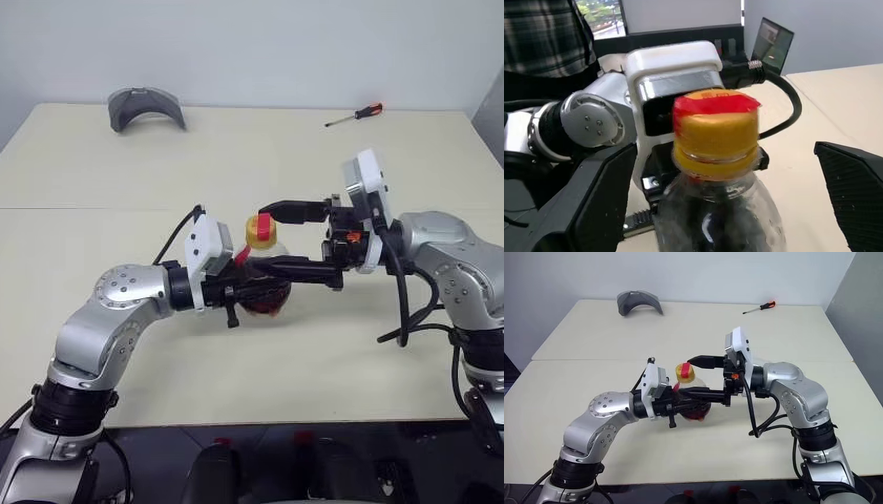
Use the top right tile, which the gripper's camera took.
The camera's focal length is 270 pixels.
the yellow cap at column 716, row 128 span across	0.025 metres
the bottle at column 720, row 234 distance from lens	0.091 metres
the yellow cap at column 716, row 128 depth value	0.071 metres
